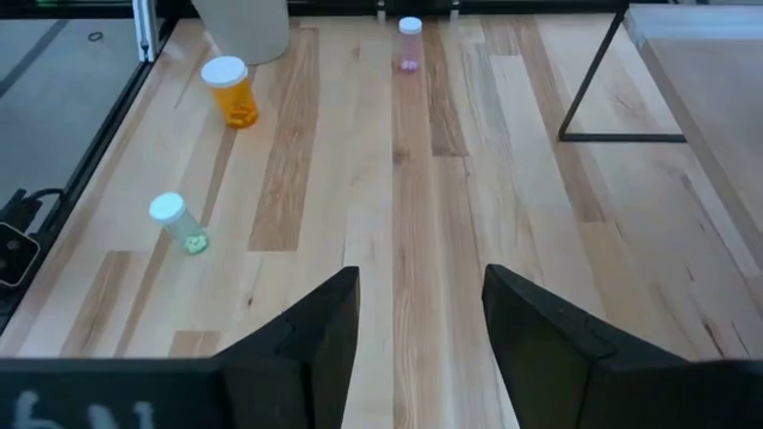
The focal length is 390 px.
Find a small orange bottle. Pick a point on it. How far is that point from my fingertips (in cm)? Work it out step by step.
Where the fingertips would meet: pixel (423, 283), depth ≈ 10.9 cm
Small orange bottle: pixel (223, 72), depth ≈ 39.6 cm
Ahead = object depth − fingertip depth = 39.6 − 10.9 = 28.7 cm
Right of the fingertips ≈ -17.8 cm
Down from the fingertips ≈ -16.8 cm
Total distance = √(ahead² + right² + down²) = √(28.7² + (-17.8)² + (-16.8)²) = 37.7 cm
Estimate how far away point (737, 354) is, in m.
0.30
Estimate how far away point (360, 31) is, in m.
0.55
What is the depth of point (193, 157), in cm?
41.9
